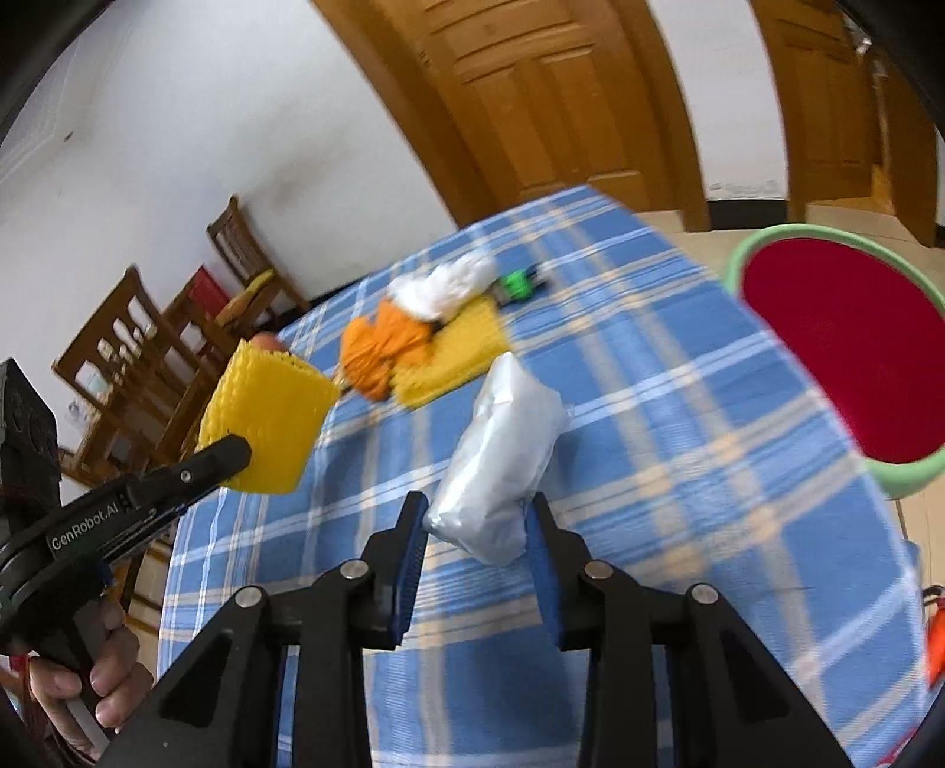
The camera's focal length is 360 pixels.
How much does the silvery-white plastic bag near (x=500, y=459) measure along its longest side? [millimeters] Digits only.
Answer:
63
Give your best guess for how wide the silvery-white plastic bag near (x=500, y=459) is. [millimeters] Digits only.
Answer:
31
